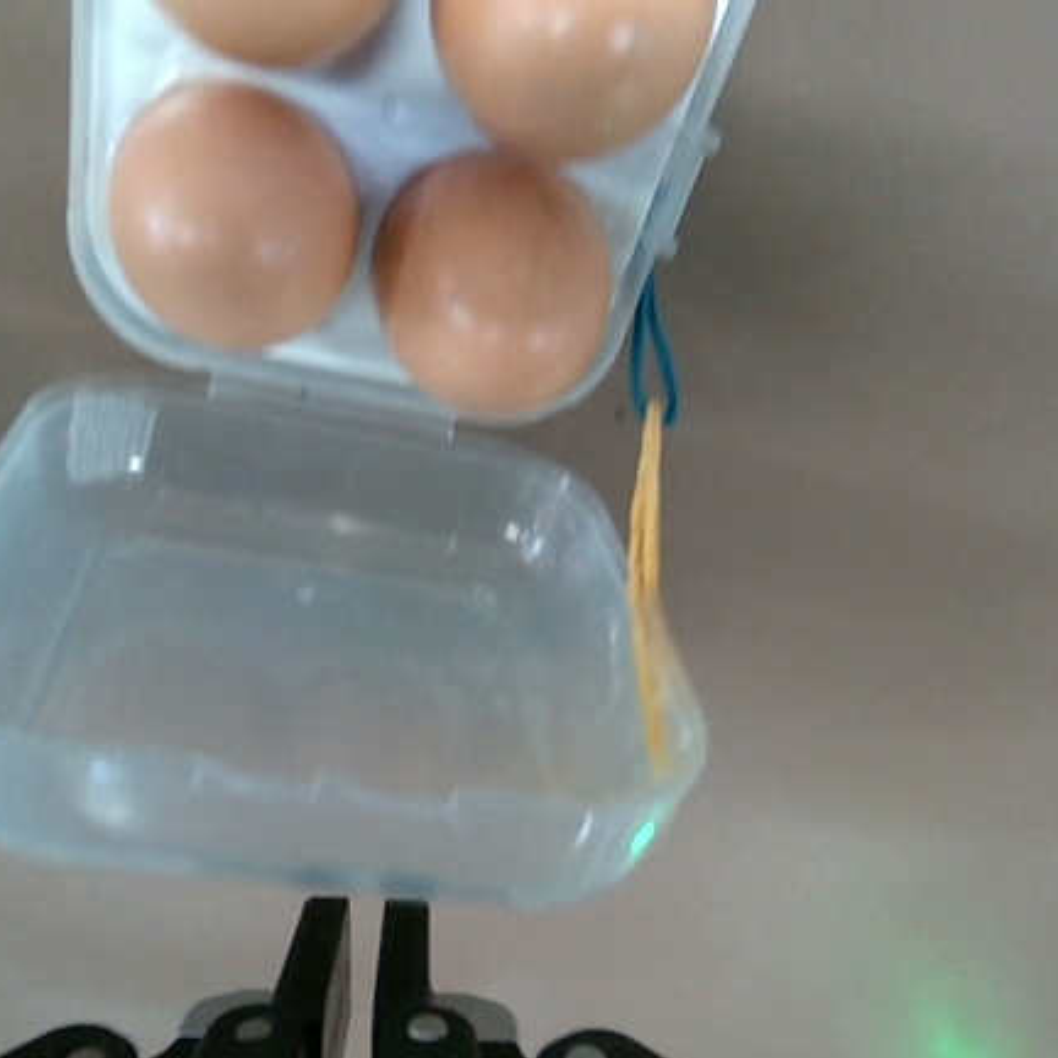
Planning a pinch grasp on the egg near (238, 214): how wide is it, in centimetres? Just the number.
4.1

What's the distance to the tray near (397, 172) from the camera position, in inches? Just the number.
6.3

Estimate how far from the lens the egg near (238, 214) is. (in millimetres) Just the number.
149

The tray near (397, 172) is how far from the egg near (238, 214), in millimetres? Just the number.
30

